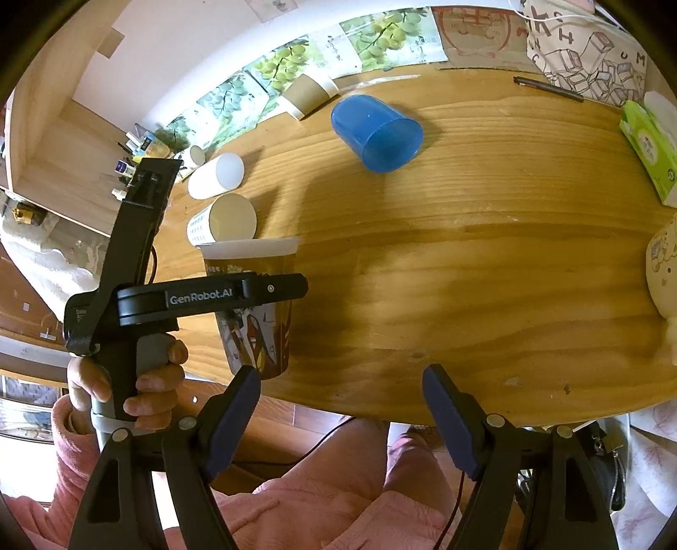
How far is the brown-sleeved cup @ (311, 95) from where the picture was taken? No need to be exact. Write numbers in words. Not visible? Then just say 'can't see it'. Twelve inches.
